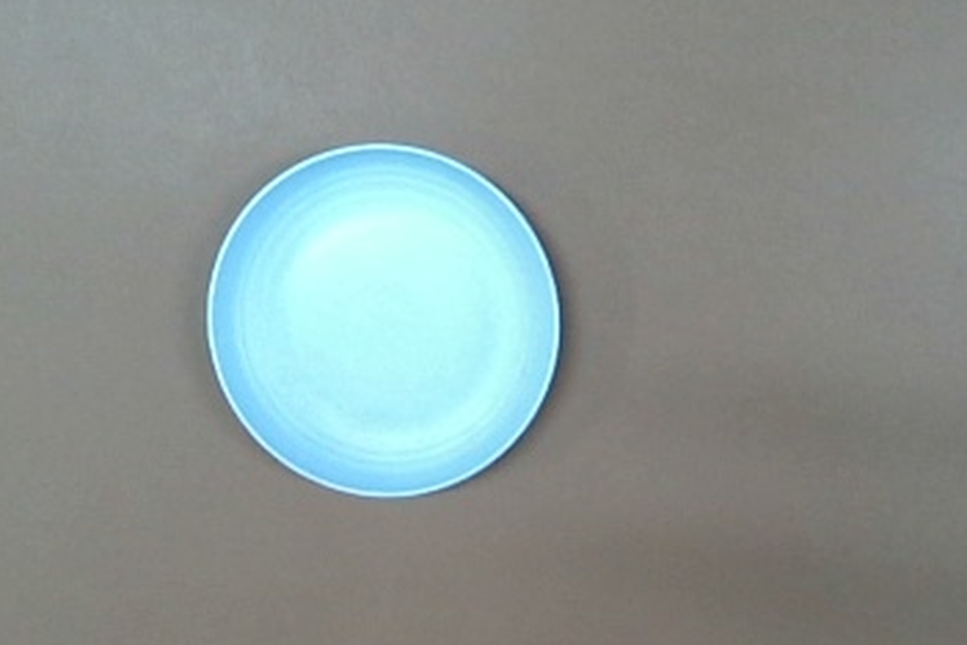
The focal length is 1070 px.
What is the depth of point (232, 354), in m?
0.61
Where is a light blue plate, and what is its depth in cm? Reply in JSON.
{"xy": [384, 296], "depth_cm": 61.7}
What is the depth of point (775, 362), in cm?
63.2
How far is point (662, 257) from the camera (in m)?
0.62
